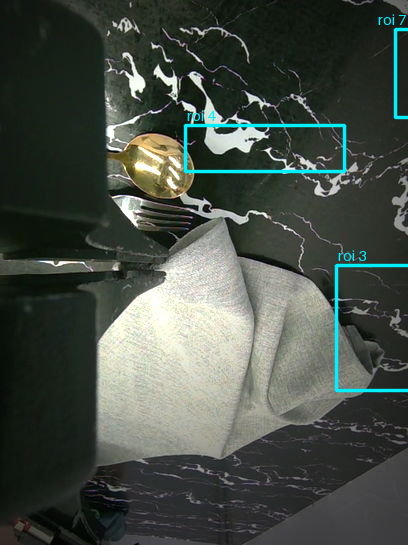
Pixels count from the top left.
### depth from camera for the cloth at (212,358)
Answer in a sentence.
I'd say 12 inches.

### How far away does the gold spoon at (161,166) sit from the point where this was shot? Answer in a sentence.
The gold spoon at (161,166) sits about 8 inches away.

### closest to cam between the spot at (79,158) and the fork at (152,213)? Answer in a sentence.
Pretty sure it's the spot at (79,158).

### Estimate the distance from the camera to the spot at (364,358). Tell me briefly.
Estimated at 12 inches.

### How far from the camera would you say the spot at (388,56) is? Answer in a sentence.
I'd say 7 inches.

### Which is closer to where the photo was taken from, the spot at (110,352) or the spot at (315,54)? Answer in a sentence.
That would be the spot at (315,54).

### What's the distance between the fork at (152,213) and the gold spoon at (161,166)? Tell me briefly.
About 2 inches apart.

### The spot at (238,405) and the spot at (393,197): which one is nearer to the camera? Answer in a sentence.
The spot at (393,197) is closest.

